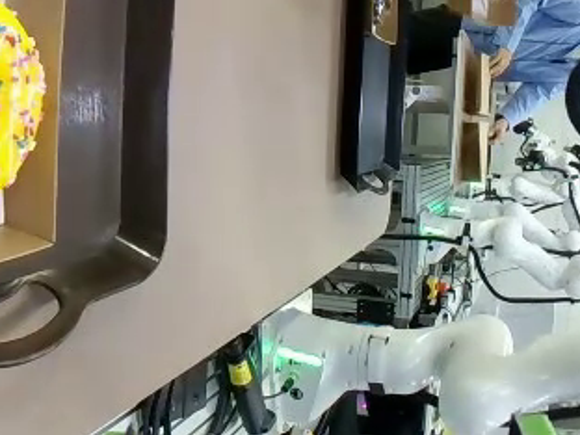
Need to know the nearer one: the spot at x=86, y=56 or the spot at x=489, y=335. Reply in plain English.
The spot at x=86, y=56.

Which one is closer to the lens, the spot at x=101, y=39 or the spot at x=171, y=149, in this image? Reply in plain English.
The spot at x=101, y=39 is nearer the lens.

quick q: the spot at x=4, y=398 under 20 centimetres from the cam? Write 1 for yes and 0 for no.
0

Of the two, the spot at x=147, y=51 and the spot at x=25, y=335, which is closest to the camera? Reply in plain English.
The spot at x=25, y=335 is closer to the camera.

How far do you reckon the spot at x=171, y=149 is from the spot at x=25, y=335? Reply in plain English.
Straight line: 20.1 centimetres.

